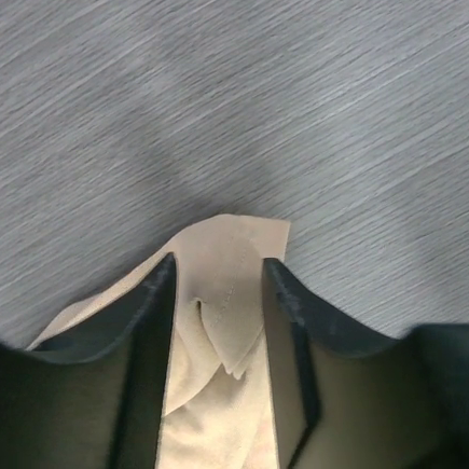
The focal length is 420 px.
<question>The tan cloth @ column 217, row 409 sideways from the fingers: how far?</question>
<answer>Left by 0.004 m.</answer>
